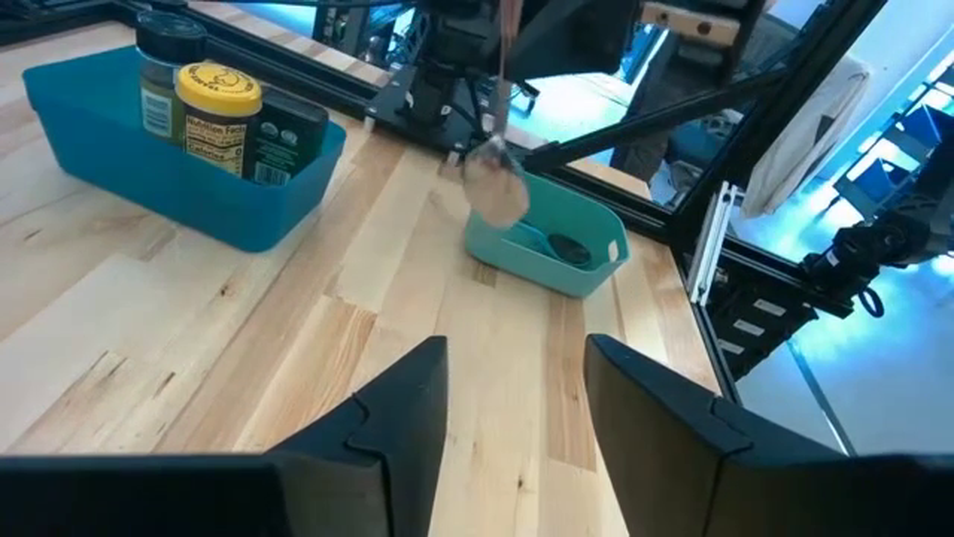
Q: Which direction in the picture, right or left, would the yellow-lidded jar travel if it were pushed directly away from the gripper?
a. left
b. right
A: a
Q: Which direction in the camera image, right or left, would you advise sending the gripper so it ends up farther from the yellow-lidded jar?
a. right
b. left
A: a
Q: Ignoring the half of the frame that the part of the small teal bin near (84, 88) is missing from, which half remains to look at, right or left?
a. right
b. left
A: b
